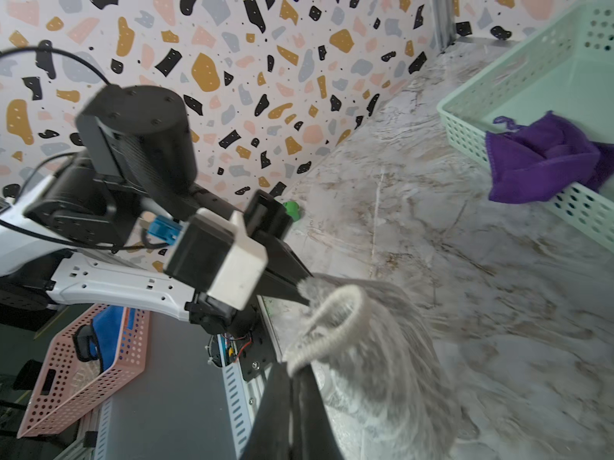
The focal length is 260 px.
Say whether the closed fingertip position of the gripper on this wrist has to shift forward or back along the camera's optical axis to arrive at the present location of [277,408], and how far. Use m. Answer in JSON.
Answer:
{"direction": "back", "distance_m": 0.025}

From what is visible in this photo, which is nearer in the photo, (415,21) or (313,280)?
(313,280)

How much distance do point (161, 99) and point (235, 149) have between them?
19.02 inches

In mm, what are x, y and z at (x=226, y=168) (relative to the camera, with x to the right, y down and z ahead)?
(-209, -149, 657)

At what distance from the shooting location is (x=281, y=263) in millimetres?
202

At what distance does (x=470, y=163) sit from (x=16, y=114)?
829 mm

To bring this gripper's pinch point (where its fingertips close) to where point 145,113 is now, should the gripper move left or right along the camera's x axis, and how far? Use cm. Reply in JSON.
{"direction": "left", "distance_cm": 10.2}

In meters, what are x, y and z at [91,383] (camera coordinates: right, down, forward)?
(-0.479, 0.319, 0.546)

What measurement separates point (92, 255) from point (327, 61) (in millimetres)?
612

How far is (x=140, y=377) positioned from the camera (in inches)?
23.54

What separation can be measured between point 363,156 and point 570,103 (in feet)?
1.100

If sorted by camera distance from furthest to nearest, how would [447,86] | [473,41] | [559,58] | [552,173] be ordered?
1. [473,41]
2. [447,86]
3. [559,58]
4. [552,173]

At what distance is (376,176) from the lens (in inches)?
21.86

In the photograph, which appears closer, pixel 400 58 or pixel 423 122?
pixel 423 122

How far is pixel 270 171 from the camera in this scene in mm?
710

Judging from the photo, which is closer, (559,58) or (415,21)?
(559,58)

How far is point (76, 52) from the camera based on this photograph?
1.419 feet

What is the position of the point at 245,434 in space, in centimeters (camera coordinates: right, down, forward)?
(-10.0, 30.6, 41.1)

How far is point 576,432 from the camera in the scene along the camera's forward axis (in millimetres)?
264

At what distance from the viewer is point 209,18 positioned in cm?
48.7

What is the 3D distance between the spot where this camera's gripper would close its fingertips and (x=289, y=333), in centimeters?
39.3

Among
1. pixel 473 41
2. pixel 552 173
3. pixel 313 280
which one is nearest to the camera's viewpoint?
pixel 313 280

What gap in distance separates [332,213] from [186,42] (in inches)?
17.00

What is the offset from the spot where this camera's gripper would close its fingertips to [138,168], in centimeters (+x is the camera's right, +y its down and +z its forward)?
(-11.3, -9.0, 7.8)

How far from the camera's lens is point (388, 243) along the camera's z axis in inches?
18.17

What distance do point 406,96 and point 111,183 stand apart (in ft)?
2.133

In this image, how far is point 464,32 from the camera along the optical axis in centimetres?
65.3
